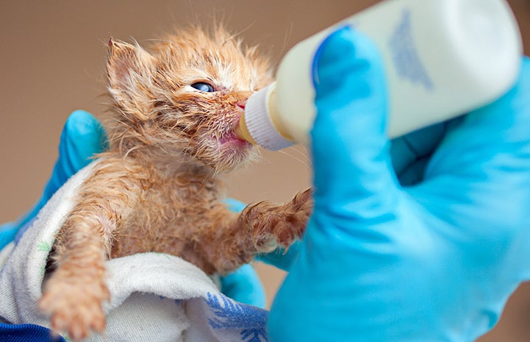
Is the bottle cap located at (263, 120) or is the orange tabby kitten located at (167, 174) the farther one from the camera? orange tabby kitten
